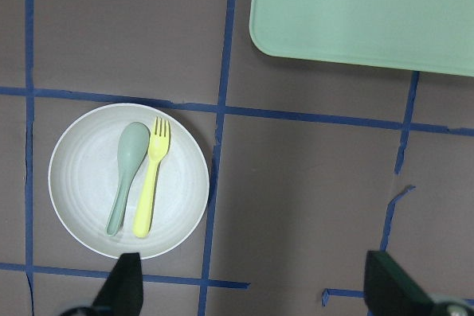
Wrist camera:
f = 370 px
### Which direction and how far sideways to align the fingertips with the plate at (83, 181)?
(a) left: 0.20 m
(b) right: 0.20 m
(a)

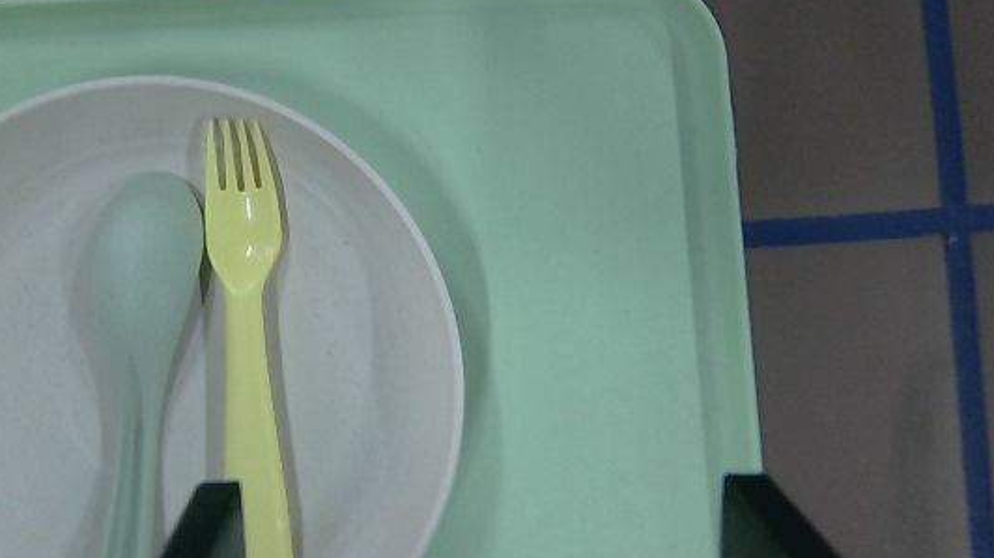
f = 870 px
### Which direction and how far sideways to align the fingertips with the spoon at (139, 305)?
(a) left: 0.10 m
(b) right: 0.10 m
(a)

